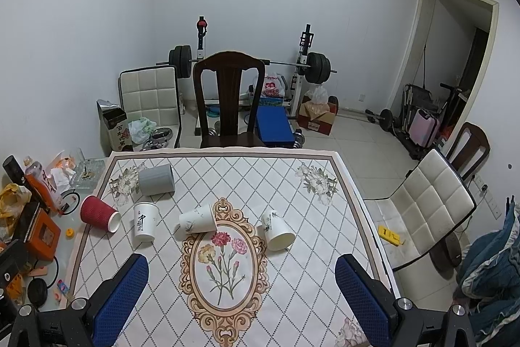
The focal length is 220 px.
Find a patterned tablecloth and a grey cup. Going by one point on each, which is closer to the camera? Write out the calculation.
Patterned tablecloth: at (279, 307), depth ≈ 46.5 cm
Grey cup: at (157, 181), depth ≈ 61.2 cm
Depths: 46.5 < 61.2
Closer to the camera: patterned tablecloth
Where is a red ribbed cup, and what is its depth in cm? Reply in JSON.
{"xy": [99, 213], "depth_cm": 52.1}
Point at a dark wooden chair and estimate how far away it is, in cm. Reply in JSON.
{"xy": [227, 100], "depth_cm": 128.0}
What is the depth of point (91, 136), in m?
0.99
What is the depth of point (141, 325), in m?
0.41
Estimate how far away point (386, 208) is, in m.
1.05
